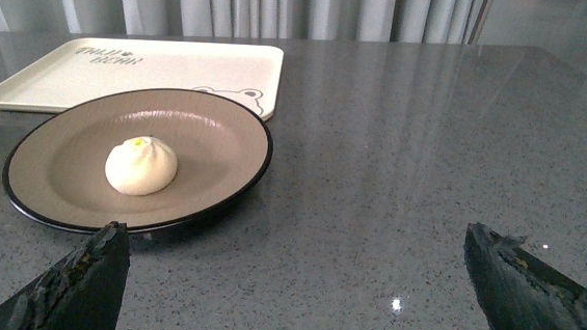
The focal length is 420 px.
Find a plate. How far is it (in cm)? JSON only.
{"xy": [224, 148], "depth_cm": 39.1}
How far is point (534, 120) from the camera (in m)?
0.502
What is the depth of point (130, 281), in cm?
29.2
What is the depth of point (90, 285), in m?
0.080
